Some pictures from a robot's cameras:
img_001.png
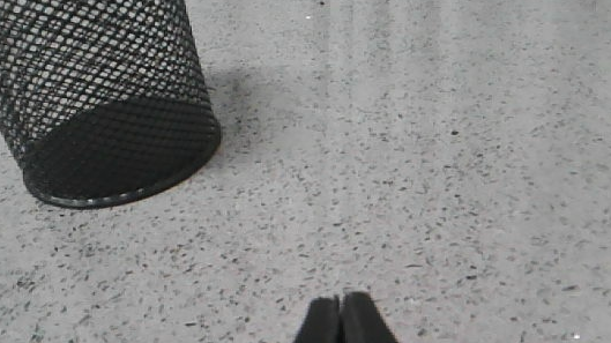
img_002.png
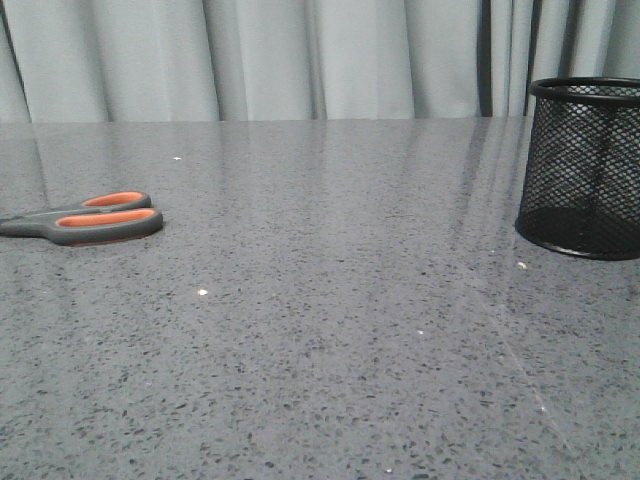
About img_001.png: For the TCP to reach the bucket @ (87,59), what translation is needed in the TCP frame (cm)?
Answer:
left: 8.5, up: 4.3, forward: 9.5
